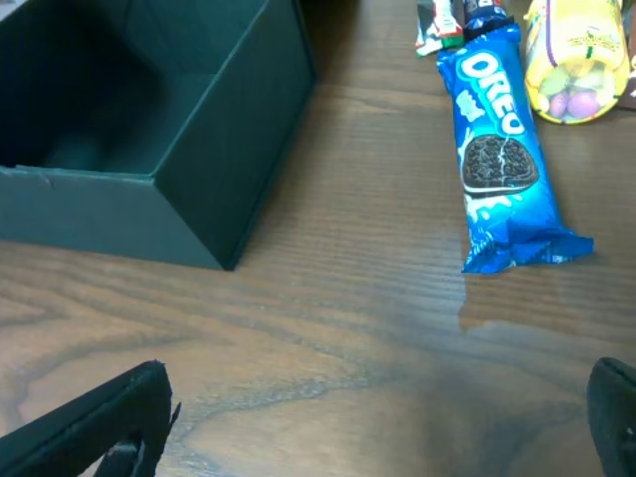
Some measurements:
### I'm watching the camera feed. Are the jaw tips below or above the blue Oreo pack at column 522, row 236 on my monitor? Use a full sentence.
The jaw tips appear below the blue Oreo pack at column 522, row 236 in the photo.

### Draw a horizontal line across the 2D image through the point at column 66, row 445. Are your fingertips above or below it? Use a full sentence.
The fingertips appear above the point at column 66, row 445 in the 2D image.

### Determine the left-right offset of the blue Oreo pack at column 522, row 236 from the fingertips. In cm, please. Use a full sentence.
The left-right offset of the blue Oreo pack at column 522, row 236 with respect to the end effector is 6.8 centimetres to the right.

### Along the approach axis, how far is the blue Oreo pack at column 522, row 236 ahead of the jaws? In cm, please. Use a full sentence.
The approach depth from the fingertips to the blue Oreo pack at column 522, row 236 is about 10.7 centimetres.

